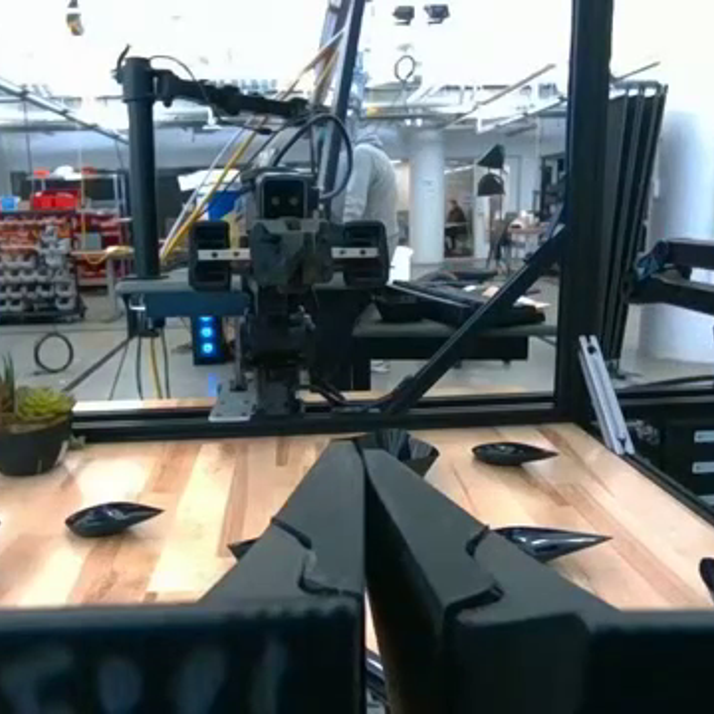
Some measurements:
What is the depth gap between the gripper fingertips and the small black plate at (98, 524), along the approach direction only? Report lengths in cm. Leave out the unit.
29.9

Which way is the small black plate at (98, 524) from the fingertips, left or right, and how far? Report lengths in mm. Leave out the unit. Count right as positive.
-164

